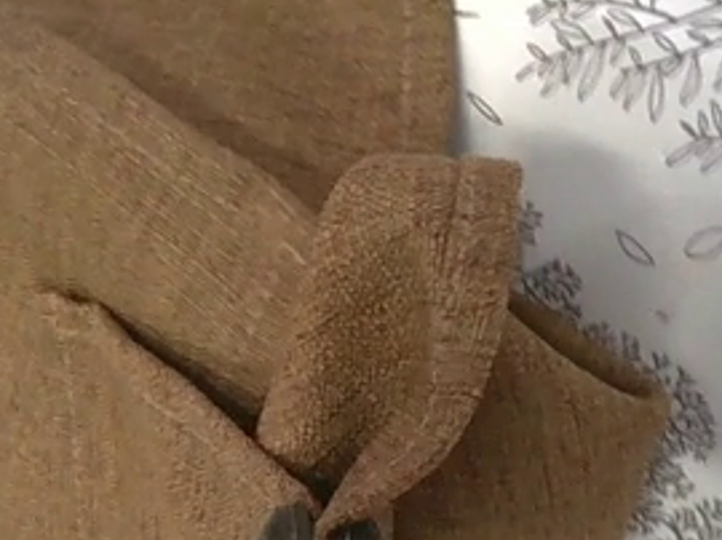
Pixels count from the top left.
### By what amount is the point at (600,284) deeper than the point at (348,220)?
Around 0.041m.

### By what amount is the point at (600,25) deeper than the point at (365,193)?
Around 0.033m.

### How much distance separates the camera from the point at (530,527)?
Around 0.167m.

### need distance the point at (600,284) to the point at (132,102)
Around 0.087m.

### Depth estimate for the point at (132,102), please.
Around 0.188m.

### What's the camera depth reading for the point at (185,538)?
Around 0.181m.

